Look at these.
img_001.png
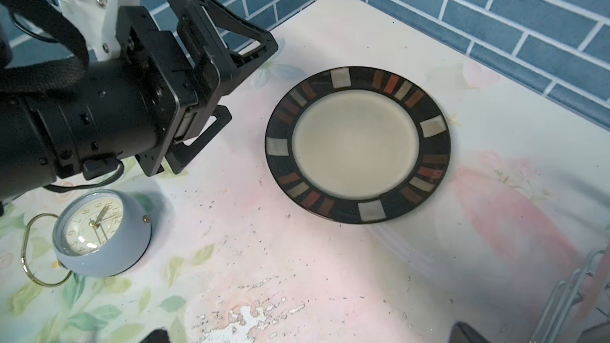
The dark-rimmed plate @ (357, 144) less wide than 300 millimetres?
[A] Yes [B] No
[A] Yes
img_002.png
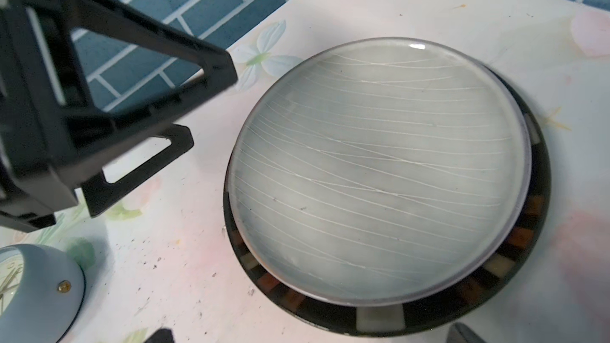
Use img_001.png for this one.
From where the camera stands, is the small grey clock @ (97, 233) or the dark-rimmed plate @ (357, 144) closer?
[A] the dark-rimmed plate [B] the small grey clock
[B] the small grey clock
